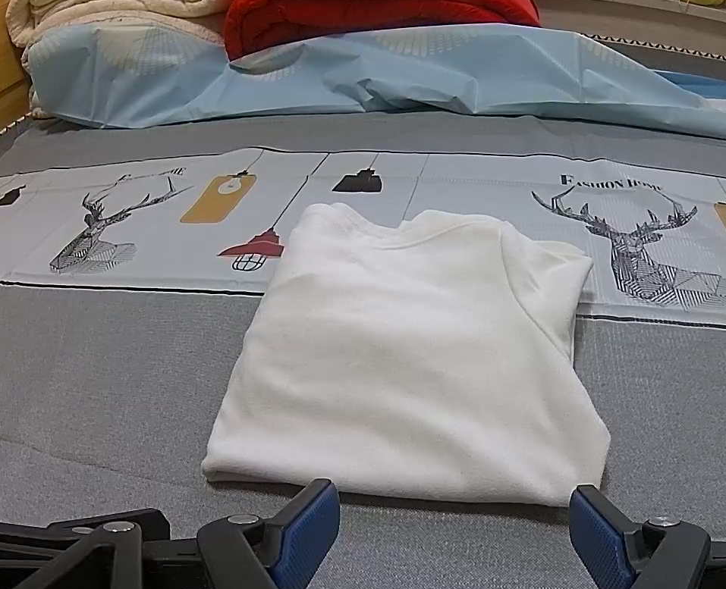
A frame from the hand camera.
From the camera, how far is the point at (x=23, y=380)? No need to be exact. 43 centimeters
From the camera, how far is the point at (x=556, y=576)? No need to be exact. 25 centimeters
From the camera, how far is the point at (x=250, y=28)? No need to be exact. 92 centimeters
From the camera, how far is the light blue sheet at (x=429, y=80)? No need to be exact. 82 centimeters
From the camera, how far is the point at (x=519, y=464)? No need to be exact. 28 centimeters
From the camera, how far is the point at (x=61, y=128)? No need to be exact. 104 centimeters
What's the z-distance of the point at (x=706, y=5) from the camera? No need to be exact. 108 centimeters
